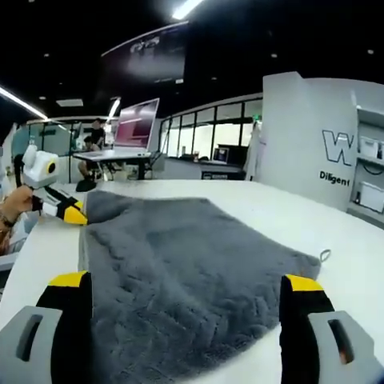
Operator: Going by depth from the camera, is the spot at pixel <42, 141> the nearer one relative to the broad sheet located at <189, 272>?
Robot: Nope
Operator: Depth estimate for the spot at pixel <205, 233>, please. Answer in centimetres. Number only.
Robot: 30.6
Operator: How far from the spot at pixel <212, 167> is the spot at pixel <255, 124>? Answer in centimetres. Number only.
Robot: 108.4
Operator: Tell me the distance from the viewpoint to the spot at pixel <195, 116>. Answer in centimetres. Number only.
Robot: 523.0
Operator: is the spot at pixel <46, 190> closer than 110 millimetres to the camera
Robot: Nope
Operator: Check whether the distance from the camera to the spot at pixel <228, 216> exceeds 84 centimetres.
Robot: Nope
